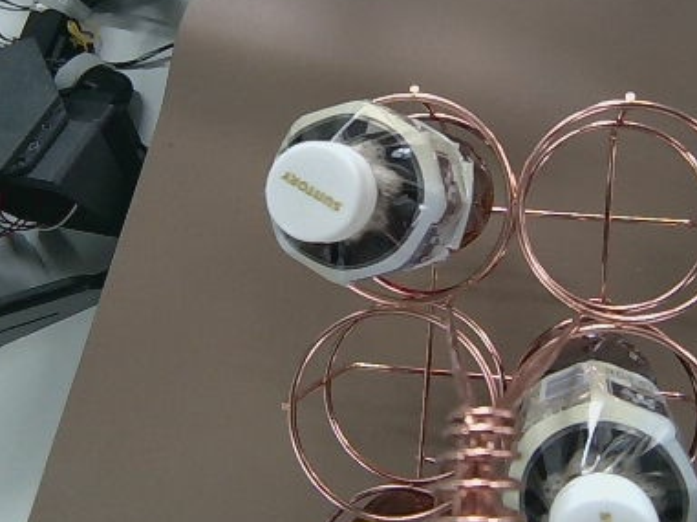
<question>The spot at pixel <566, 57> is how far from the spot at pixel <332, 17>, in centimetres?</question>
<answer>16.2</answer>
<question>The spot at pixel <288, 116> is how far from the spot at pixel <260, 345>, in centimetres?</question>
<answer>15.6</answer>
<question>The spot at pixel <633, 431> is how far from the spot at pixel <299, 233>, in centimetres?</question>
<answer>12.8</answer>
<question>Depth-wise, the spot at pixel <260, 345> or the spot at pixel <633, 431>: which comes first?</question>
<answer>spot at pixel <633, 431></answer>
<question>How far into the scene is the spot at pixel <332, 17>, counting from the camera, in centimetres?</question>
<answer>57.7</answer>
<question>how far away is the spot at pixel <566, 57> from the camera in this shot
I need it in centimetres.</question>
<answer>55.5</answer>
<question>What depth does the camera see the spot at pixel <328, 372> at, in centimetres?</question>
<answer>56.4</answer>
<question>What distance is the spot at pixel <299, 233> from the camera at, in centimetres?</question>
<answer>29.4</answer>
